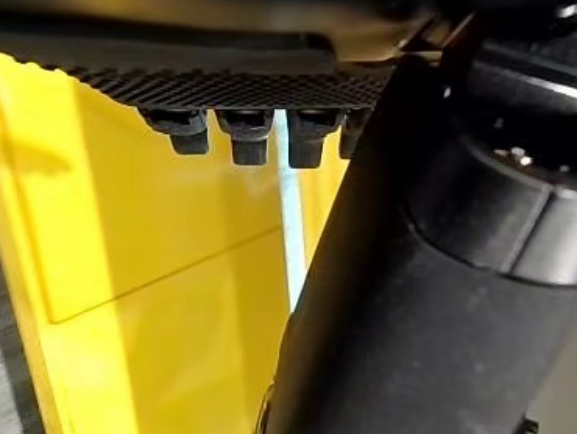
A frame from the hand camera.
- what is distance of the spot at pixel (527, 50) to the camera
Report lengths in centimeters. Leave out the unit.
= 5.5
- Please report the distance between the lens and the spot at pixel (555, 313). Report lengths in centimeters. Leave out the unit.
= 6.3
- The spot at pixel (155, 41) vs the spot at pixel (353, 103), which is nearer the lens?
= spot at pixel (155, 41)
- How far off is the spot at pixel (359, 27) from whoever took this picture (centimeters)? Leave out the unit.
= 5.6
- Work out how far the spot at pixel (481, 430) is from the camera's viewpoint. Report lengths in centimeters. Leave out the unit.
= 7.4
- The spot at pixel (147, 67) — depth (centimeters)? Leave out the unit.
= 7.2
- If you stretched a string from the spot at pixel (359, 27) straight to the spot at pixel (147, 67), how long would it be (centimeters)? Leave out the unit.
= 3.5
